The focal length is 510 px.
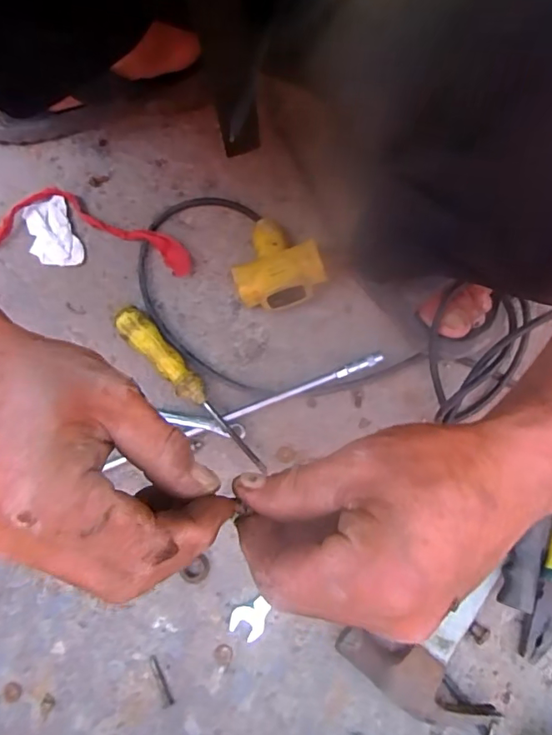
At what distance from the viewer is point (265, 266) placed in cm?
47.2

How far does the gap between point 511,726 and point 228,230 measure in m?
0.511

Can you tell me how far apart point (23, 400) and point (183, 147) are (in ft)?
1.442

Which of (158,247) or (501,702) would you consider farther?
(158,247)

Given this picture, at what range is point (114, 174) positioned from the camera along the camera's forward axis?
1.807 ft

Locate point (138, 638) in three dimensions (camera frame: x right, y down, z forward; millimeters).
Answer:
(-117, 232, 438)

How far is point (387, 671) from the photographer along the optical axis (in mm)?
404

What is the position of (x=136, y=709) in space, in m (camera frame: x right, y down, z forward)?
(-0.115, 0.283, 0.424)

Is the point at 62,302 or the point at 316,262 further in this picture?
the point at 62,302

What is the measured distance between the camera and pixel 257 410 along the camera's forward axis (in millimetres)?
483

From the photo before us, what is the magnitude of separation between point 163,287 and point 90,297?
75mm

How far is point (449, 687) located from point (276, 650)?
147mm

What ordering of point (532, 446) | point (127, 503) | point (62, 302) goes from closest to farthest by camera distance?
point (127, 503), point (532, 446), point (62, 302)

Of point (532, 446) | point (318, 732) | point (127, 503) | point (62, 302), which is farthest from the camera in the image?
point (62, 302)

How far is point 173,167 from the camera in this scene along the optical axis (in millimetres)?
549

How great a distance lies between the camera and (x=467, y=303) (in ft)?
1.554

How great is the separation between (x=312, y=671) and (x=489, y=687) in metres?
0.148

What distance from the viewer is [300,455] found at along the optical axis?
18.76 inches

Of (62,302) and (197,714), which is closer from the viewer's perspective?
(197,714)

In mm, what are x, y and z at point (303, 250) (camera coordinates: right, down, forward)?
(26, -108, 475)

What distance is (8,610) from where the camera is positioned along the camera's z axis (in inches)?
17.64

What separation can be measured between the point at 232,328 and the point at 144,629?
11.06 inches

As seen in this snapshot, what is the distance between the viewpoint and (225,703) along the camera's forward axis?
0.425 metres
